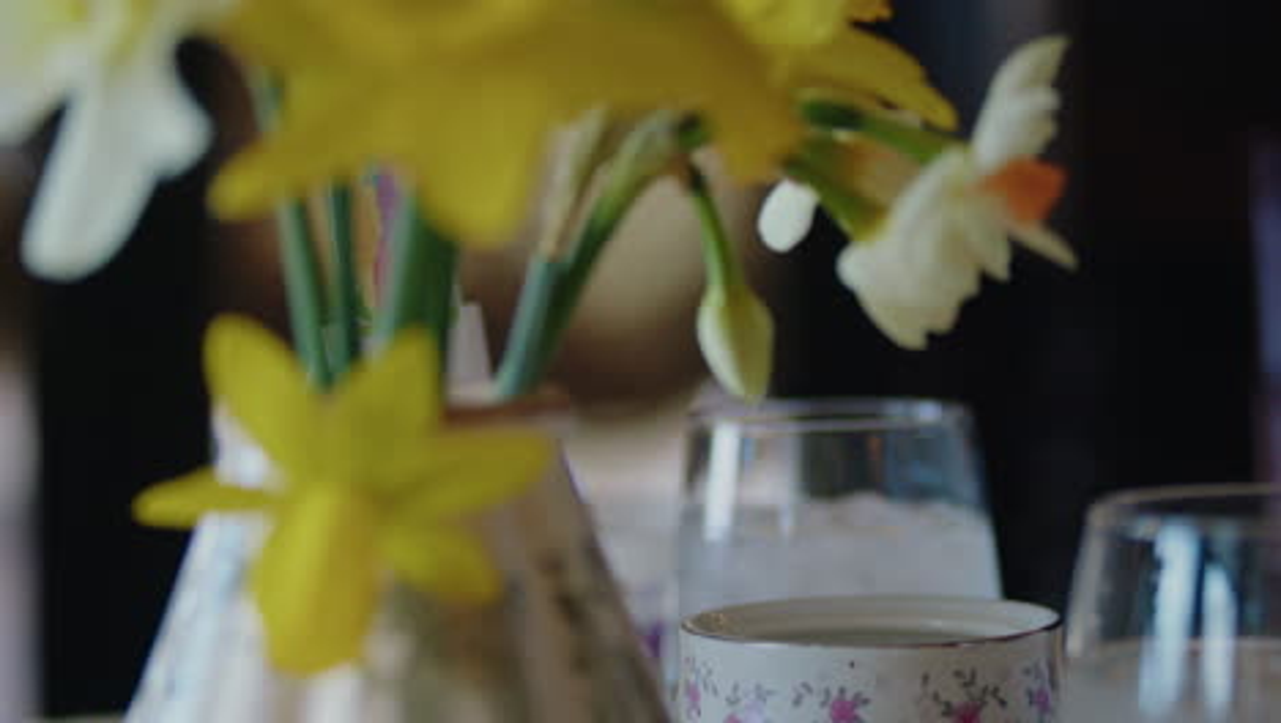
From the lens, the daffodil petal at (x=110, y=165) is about 49.8cm away.
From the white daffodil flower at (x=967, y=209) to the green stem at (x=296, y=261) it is 13.7cm.
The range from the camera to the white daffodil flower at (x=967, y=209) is 55.3cm.
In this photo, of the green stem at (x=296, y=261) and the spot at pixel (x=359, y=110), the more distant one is the green stem at (x=296, y=261).
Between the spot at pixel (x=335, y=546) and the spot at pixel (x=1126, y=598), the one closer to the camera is the spot at pixel (x=335, y=546).
